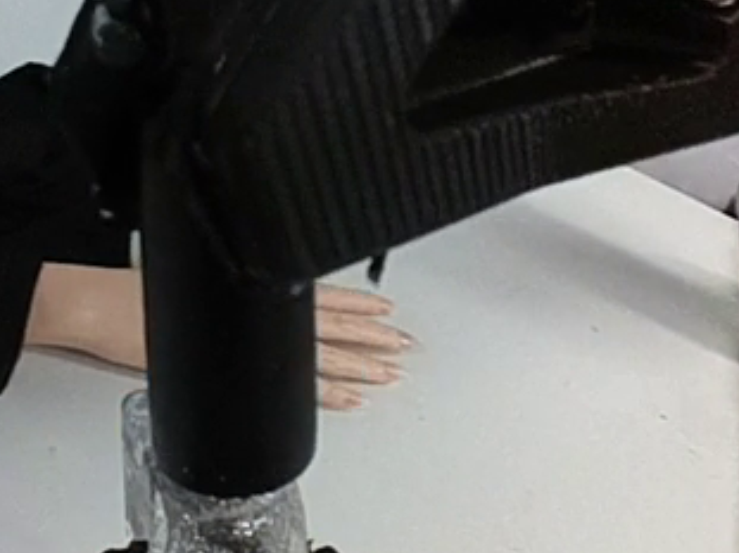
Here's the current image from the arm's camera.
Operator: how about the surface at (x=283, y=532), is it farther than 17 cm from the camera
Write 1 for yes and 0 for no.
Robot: 0
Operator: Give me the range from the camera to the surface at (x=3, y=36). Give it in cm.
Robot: roughly 57.8 cm
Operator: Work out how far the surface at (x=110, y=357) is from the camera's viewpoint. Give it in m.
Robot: roughly 0.391 m
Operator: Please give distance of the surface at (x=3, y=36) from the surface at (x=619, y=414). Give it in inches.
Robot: roughly 21.0 in
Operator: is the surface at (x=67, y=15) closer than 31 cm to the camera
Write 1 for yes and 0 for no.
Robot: 0
